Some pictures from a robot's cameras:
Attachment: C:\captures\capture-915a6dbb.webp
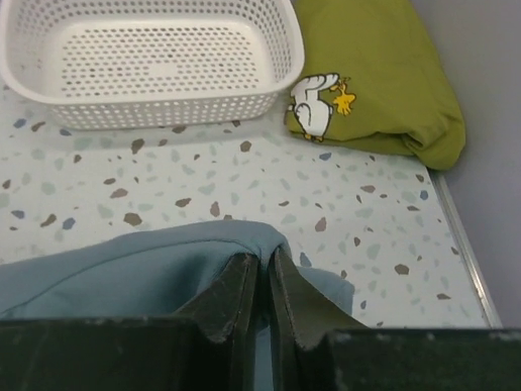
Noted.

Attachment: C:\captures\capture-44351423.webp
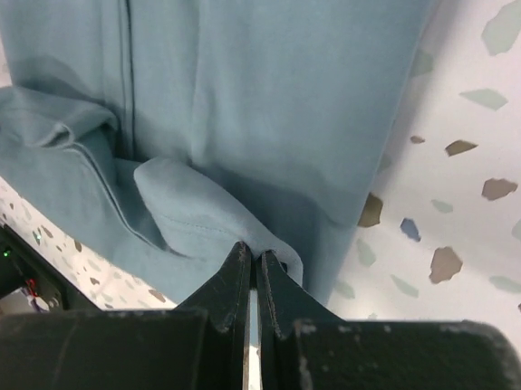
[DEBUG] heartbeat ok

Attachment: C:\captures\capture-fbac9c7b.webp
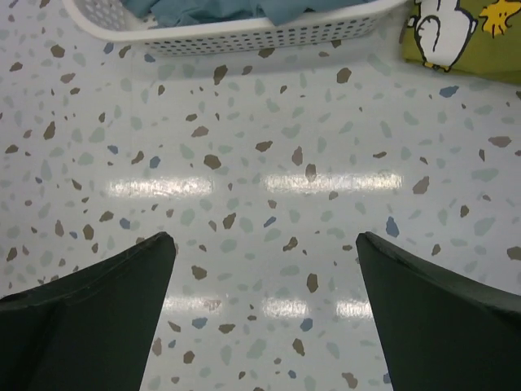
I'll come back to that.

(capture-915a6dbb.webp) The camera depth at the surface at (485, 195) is 51.9 cm.
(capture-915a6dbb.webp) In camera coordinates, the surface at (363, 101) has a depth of 50.6 cm.
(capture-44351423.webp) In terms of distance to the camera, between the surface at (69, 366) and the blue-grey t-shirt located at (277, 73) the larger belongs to the blue-grey t-shirt located at (277, 73).
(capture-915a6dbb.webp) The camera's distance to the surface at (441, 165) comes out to 54.2 cm.
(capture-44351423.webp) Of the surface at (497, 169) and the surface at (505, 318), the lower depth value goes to the surface at (497, 169).
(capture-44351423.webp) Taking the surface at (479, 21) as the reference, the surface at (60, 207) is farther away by 14.0 cm.
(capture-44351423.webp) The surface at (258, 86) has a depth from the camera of 16.1 cm.
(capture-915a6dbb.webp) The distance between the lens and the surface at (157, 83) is 55.7 cm.
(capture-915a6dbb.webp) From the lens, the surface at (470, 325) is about 46.7 cm away.
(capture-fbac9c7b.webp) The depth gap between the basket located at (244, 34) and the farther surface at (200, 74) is 6.7 cm.
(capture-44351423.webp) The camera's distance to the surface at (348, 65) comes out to 13.7 cm.
